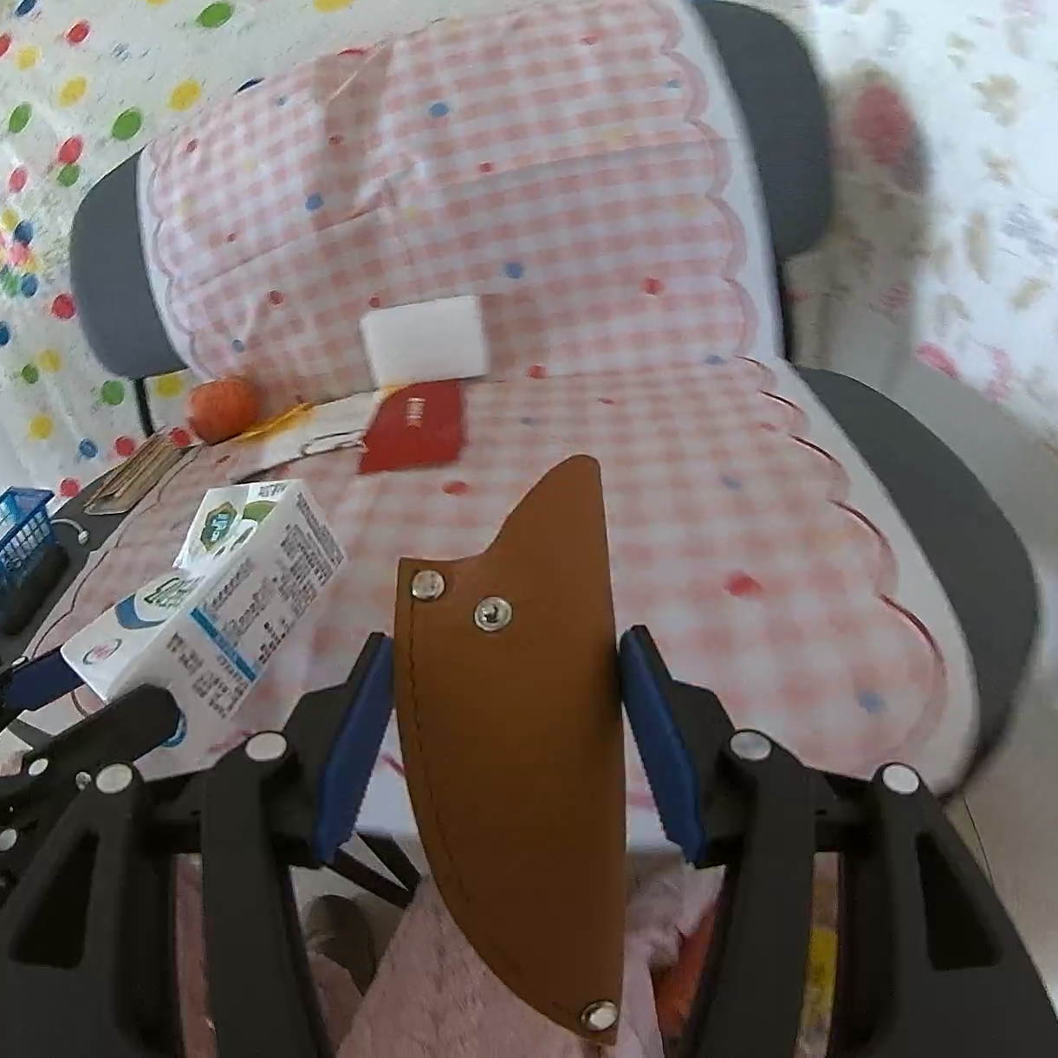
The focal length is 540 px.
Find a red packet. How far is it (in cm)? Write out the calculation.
Pixel: (417, 426)
Edges: (367, 431), (462, 421)
Apparent size = sqrt((462 - 367)^2 + (431 - 421)^2) = 96 px
Physical size ≈ 7.2 cm
Distance from the camera = focal length * physical size / apparent size = 540 * 7.2 / 96 = 40.5 cm
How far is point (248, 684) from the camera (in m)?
0.152
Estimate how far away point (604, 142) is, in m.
0.350
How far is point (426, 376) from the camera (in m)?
0.456
